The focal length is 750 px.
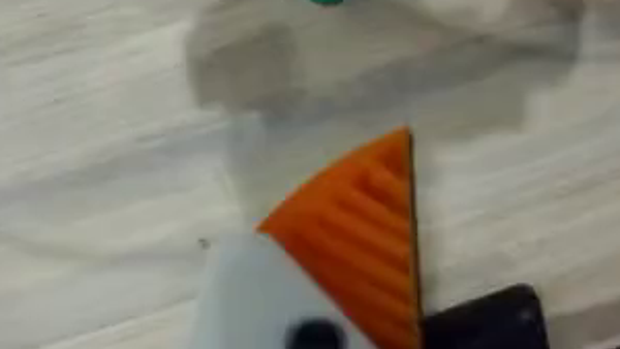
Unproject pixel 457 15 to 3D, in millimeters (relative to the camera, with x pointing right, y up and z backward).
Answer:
(73, 78, -364)

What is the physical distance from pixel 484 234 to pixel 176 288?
0.524ft

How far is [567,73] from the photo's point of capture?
0.377 m

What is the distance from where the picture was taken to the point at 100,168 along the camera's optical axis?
1.194ft

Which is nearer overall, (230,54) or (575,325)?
(230,54)

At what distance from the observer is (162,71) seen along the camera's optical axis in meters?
0.357

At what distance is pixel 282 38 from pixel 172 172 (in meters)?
0.082

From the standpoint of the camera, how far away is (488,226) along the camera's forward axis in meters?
0.392

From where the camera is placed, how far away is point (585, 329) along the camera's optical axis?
16.30 inches

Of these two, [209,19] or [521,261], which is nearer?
[209,19]

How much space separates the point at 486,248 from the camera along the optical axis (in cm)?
39.5

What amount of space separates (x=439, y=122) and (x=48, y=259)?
19.7 centimetres

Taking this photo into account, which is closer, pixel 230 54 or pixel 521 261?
pixel 230 54

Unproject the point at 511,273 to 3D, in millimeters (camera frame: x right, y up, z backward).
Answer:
(110, -54, -400)

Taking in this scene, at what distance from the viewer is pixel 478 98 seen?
375 mm

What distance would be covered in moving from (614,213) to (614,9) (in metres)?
0.111

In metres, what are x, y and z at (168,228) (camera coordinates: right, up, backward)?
(-0.067, -0.026, -0.374)

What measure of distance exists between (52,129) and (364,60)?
0.477ft

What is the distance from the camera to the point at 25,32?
0.347m

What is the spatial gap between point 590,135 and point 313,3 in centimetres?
16.2

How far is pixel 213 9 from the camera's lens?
1.157 ft
